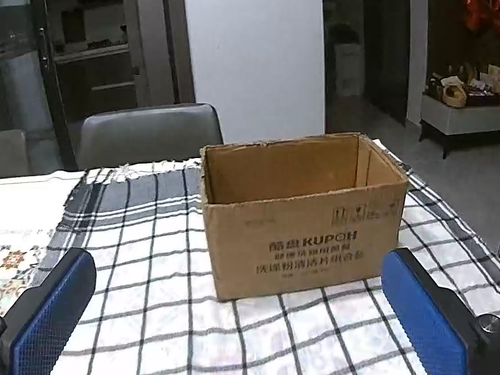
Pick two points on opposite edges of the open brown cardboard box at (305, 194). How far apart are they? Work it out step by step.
True size ≈ 20.5 cm
Edge pixels: (299, 138), (315, 288)
Size in the image = √((315 − 299)² + (288 − 138)²) = 151 px
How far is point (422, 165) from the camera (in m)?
2.13
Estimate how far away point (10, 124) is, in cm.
160.4
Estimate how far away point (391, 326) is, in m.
0.34
